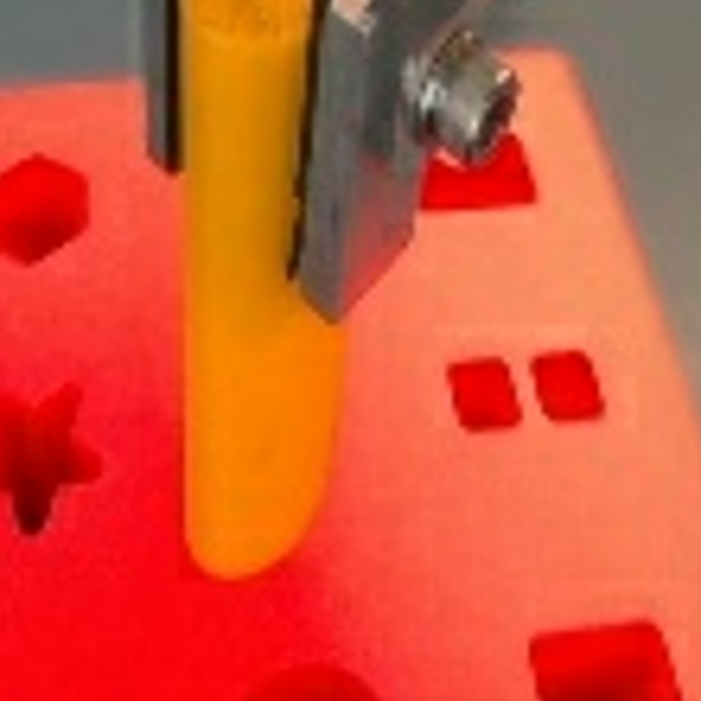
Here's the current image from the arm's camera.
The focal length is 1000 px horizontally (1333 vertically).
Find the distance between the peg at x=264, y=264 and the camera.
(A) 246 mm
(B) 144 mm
(B)
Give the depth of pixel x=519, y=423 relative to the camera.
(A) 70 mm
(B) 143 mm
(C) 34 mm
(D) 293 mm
(D)
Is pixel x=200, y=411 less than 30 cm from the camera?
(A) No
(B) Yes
(B)
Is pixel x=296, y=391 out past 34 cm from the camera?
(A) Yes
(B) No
(B)
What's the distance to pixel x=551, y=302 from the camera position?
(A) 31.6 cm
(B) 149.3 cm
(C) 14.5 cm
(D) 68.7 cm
(A)
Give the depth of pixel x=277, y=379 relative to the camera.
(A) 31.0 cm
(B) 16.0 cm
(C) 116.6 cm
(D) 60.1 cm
(B)
